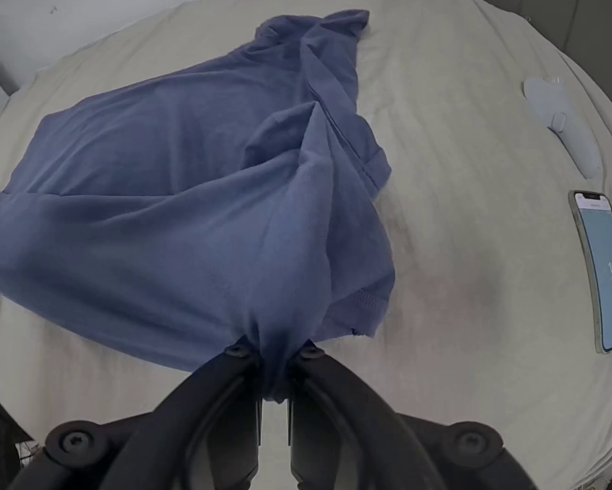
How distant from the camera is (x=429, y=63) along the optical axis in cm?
23.6

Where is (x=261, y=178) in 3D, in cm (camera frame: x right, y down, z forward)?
(-2.9, -4.4, 16.9)

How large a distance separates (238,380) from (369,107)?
23.2cm

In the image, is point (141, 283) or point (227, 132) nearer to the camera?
point (141, 283)

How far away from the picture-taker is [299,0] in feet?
1.259

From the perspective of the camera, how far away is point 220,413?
0.062 meters

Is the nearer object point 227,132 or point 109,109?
point 227,132

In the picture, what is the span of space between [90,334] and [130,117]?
24.3 cm

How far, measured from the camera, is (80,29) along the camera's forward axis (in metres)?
0.595

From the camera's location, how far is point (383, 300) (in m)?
0.152

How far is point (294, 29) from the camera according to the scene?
0.897 ft

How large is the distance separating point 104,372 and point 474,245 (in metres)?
0.284

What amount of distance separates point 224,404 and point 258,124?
0.213 m

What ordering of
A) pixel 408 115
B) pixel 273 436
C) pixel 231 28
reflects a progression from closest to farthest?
pixel 273 436
pixel 408 115
pixel 231 28

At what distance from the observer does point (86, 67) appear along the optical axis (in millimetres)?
423

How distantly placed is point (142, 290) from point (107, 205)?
0.265ft

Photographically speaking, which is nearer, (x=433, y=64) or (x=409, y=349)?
(x=409, y=349)

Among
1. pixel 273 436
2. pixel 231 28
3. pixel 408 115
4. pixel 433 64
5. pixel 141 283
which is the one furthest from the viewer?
pixel 231 28

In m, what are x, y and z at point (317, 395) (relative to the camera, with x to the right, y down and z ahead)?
(0.004, 0.044, 0.070)

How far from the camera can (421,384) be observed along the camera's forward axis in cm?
13.4

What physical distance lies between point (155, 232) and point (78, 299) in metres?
0.095

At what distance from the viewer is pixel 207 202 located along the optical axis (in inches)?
6.86

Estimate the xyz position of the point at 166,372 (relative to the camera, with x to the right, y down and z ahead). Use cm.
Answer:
(-9.0, 8.8, 14.9)
